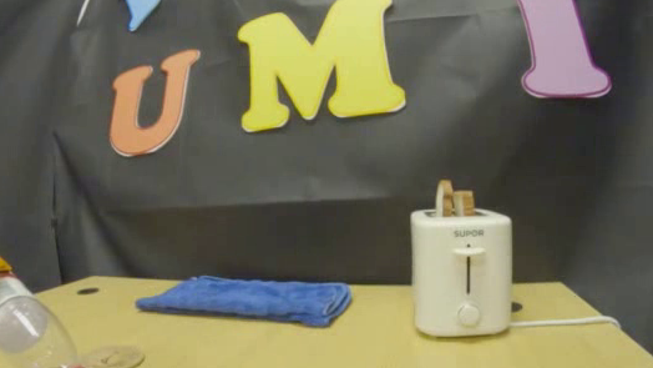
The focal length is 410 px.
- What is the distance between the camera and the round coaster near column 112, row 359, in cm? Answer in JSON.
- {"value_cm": 38.4}
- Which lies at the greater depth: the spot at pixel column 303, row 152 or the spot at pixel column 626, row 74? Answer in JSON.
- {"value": "spot at pixel column 303, row 152"}
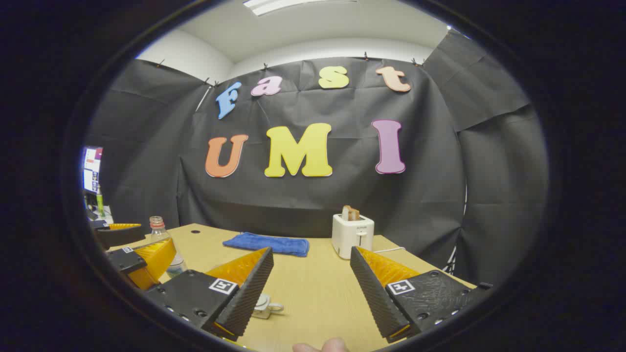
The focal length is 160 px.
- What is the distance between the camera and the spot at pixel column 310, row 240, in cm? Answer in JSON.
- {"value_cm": 69.7}
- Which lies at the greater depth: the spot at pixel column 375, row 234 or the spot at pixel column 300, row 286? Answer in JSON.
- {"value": "spot at pixel column 375, row 234"}
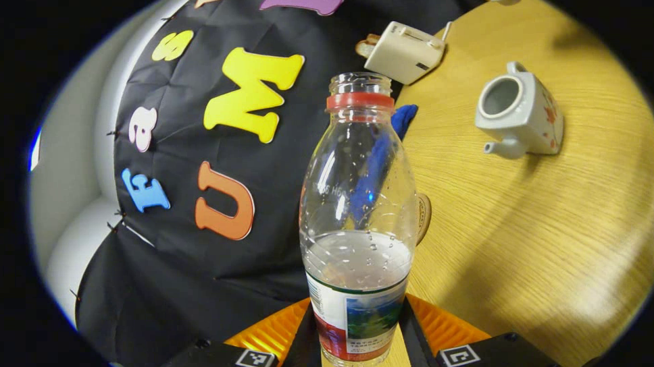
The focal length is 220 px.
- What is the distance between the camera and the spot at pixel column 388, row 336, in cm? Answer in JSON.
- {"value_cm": 10.0}
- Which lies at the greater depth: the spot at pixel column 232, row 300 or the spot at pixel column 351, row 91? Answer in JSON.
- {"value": "spot at pixel column 232, row 300"}
